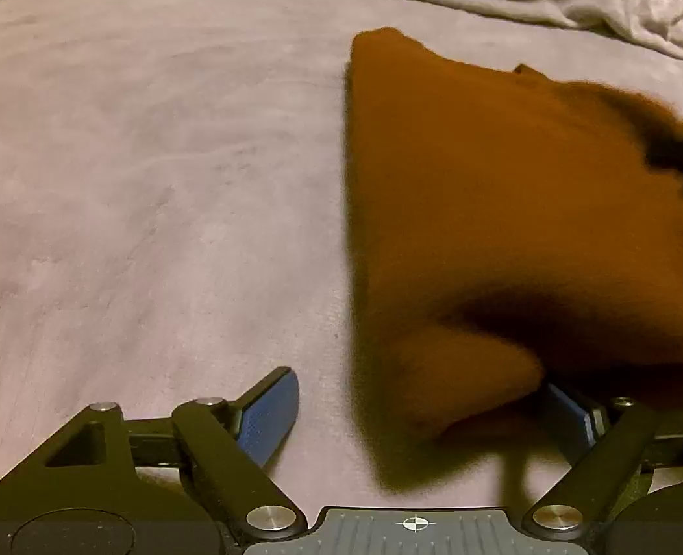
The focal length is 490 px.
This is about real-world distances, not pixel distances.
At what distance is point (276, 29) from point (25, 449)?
1.066 feet

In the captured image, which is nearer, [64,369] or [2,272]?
[64,369]

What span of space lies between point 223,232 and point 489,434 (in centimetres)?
13.4

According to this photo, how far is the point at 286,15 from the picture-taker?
358mm

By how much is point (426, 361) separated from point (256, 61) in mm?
262

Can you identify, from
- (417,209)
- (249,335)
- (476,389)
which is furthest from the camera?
(249,335)

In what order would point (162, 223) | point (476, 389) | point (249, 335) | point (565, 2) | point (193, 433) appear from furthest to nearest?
point (565, 2)
point (162, 223)
point (249, 335)
point (476, 389)
point (193, 433)

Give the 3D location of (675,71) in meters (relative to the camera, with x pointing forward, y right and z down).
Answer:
(0.437, 0.388, -0.247)

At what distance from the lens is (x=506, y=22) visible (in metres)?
0.432

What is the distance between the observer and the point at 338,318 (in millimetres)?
182

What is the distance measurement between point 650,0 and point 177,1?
0.563 metres

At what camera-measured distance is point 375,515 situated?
6.4 cm

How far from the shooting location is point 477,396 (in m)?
0.113

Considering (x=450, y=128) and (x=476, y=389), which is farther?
(x=450, y=128)

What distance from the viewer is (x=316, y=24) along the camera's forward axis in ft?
1.156

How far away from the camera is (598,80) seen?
0.372 m

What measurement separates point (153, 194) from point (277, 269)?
7.5cm

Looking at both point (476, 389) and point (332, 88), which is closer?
point (476, 389)

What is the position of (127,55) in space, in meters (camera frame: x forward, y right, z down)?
(0.295, -0.157, -0.153)

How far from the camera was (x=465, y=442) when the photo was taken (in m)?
0.148

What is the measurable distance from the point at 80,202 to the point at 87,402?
104 millimetres

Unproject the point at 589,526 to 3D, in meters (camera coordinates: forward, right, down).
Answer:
(0.056, 0.034, 0.036)

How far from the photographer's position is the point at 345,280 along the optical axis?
19.5 cm
